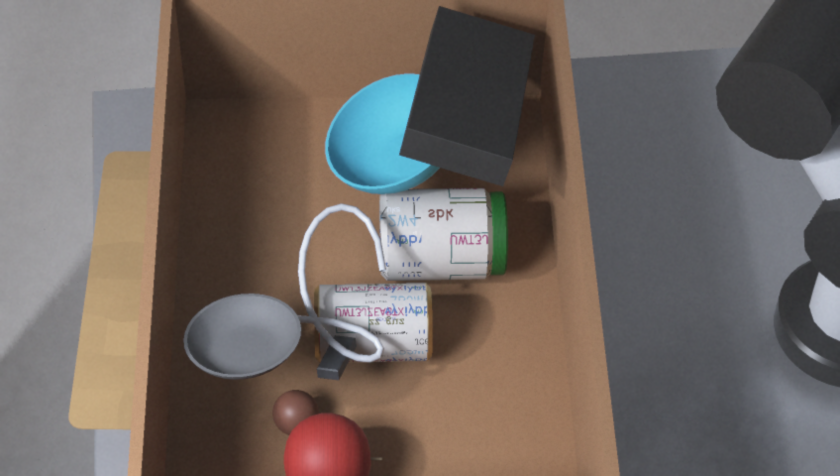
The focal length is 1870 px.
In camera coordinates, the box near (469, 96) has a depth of 5.8 ft.
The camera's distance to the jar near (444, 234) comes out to 5.9 ft.
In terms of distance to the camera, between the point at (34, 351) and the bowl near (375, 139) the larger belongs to the point at (34, 351).
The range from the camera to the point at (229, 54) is 6.4 ft.
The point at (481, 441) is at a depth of 5.7 ft.
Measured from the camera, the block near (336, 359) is 5.6 ft away.
